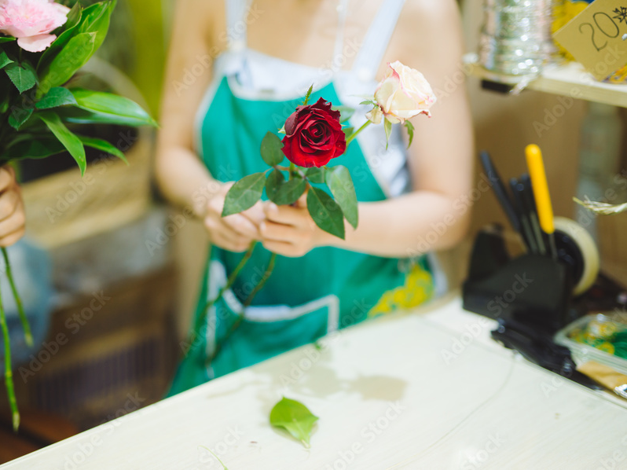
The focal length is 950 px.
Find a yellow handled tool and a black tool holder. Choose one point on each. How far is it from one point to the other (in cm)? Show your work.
Yellow handled tool: pixel (541, 193), depth ≈ 110.5 cm
Black tool holder: pixel (516, 285), depth ≈ 115.6 cm
Difference in the image plane ≈ 11.2 cm
Depth difference = 115.6 − 110.5 = 5.1 cm
Distance = √(difference in the image plane² + depth difference²) = √(11.2² + 5.1²) = 12.3 cm
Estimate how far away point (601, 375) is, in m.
1.052
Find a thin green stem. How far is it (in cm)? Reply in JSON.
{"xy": [6, 348], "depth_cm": 104.9}
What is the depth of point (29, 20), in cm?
92.8
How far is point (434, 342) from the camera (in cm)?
112.7
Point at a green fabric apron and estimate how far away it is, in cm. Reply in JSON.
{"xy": [293, 280], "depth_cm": 127.4}
